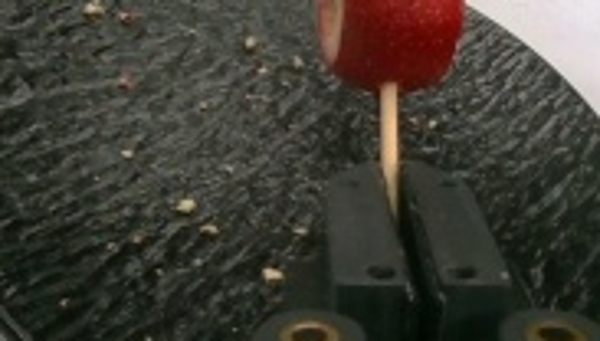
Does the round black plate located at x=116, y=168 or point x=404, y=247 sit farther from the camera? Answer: round black plate located at x=116, y=168
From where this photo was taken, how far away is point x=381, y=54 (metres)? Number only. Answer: 0.100
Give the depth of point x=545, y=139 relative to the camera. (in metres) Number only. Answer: 0.242
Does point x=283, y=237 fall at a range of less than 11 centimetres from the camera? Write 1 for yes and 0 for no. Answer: 0
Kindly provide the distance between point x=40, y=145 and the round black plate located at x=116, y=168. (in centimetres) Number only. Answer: 2.0
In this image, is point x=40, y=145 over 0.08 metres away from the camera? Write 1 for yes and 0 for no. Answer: 1
